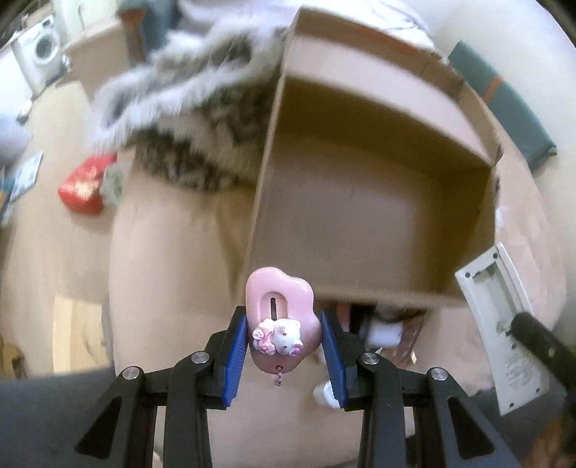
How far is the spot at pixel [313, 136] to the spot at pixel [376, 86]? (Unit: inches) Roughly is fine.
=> Around 4 in
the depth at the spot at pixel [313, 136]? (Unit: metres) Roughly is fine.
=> Around 0.28 m
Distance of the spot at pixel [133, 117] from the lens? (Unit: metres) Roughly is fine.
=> Around 0.22 m
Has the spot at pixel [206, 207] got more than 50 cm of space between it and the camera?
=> No
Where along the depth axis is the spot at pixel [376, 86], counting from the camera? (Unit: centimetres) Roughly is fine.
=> Around 21 cm
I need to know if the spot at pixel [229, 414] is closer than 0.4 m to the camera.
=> Yes
